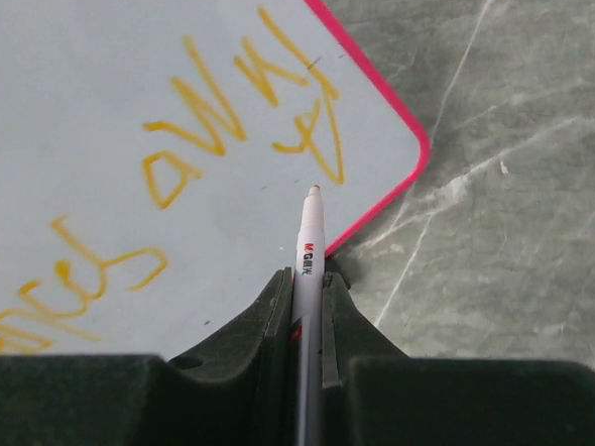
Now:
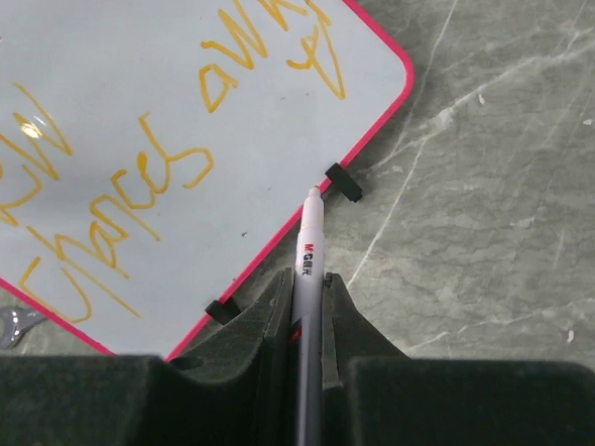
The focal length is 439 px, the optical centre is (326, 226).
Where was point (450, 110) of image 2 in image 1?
[464, 179]
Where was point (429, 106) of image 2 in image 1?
[437, 171]
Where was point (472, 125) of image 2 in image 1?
[491, 201]
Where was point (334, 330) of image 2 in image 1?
on the gripper
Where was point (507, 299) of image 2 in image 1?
hidden
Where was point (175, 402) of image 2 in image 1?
on the gripper
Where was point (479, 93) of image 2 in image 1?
[501, 160]
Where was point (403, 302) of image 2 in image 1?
hidden
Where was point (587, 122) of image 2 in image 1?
out of view
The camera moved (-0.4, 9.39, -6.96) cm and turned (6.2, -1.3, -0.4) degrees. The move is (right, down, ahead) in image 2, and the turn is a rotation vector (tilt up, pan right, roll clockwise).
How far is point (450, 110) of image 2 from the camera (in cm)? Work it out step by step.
In image 1: (464, 179)
Lens distortion: small
Corrected for the turn = (464, 179) rotated by (-6.2, 1.3, 0.4) degrees = (474, 228)
Disparity in y = 228 − 110 = 118 px
Pixels from centre = 228 − 226 = 2 px
Depth = (focal length × move down − pixels from centre × move ahead) ÷ disparity = (439 × 9.39 − 2 × (-6.96)) ÷ 118 = (4122.21 − (-13.92)) ÷ 118 = 4136.13 ÷ 118 = 35.1 cm
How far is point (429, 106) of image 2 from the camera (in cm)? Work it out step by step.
In image 1: (437, 171)
Lens distortion: small
Corrected for the turn = (437, 171) rotated by (-6.2, 1.3, 0.4) degrees = (447, 219)
Disparity in y = 219 − 106 = 113 px
Pixels from centre = 219 − 226 = -7 px
Depth = (focal length × move down − pixels from centre × move ahead) ÷ disparity = (439 × 9.39 − (-7) × (-6.96)) ÷ 113 = (4122.21 − 48.72) ÷ 113 = 4073.49 ÷ 113 = 36.0 cm
